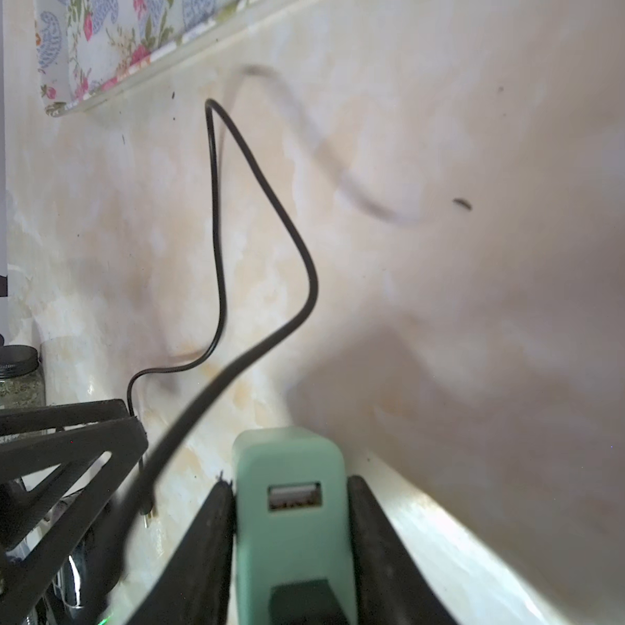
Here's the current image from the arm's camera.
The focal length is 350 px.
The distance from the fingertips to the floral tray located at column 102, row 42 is 232 mm.
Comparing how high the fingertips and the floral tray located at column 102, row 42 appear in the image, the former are lower.
